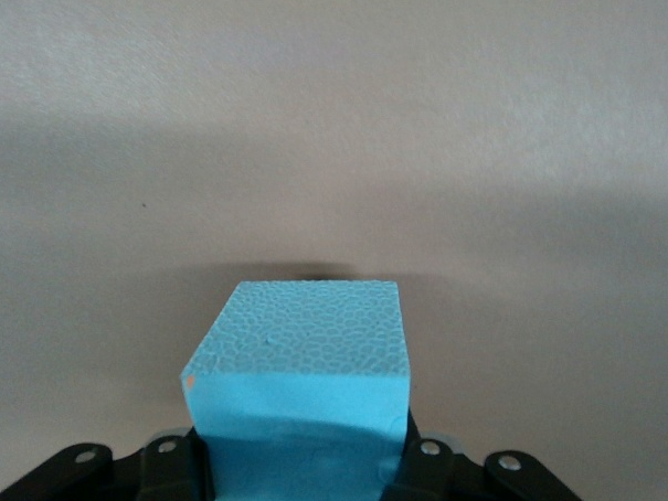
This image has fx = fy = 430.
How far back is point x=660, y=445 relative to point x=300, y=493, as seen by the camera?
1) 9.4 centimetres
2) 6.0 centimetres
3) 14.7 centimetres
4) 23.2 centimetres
1)
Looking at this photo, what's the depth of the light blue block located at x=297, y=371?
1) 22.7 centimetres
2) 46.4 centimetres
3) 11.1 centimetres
3)
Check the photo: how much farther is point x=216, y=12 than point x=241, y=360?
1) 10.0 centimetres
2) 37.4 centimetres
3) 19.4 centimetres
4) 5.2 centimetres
4)
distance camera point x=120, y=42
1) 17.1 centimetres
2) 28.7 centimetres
1)
